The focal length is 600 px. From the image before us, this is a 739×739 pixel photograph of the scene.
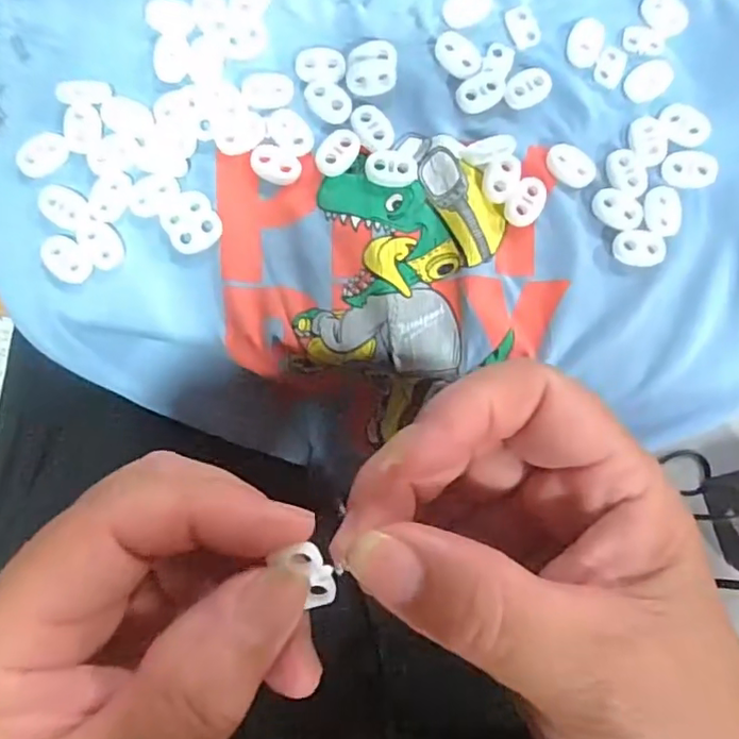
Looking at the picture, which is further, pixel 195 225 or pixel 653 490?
pixel 195 225

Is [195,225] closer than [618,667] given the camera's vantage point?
No

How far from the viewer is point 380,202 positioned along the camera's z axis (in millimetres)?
264

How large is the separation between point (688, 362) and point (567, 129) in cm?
11.6

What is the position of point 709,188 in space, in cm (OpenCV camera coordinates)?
(15.1, -8.0, 26.5)

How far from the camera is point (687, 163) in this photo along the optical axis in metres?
0.265

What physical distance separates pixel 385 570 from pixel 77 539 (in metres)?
0.064

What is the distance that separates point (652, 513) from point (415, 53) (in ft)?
0.739

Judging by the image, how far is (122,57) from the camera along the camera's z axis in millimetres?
267

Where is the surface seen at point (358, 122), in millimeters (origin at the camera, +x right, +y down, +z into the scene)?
(-5, -109, 264)

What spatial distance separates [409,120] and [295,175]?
5.7 cm

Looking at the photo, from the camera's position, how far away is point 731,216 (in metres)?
0.262

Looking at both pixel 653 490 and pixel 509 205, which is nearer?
pixel 653 490

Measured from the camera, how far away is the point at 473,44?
0.271 meters

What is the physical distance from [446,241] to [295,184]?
0.071 meters

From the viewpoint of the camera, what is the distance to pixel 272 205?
262mm

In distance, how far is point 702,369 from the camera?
25.6cm

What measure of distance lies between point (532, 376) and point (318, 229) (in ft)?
0.491

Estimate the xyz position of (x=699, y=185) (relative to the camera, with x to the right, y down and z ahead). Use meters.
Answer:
(0.146, -0.082, 0.265)

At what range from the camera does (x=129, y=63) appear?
10.52 inches

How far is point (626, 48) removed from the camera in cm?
27.6
